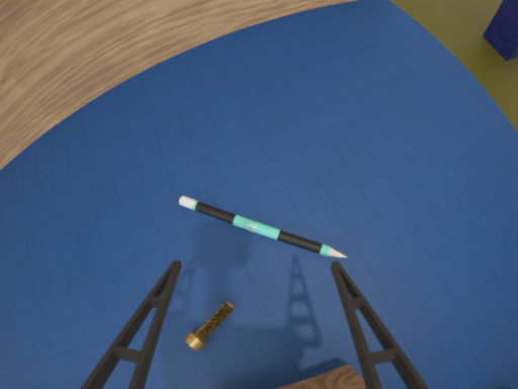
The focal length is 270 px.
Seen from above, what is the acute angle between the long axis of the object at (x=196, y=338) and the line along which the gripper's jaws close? 49 degrees
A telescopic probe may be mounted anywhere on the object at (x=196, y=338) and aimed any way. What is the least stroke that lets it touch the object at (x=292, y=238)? 57 millimeters
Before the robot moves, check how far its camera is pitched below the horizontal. 70 degrees
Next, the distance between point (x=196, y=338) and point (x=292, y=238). 105 millimeters
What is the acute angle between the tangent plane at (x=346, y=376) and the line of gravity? 0 degrees
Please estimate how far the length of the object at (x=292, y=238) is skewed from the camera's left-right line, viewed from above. 20 degrees
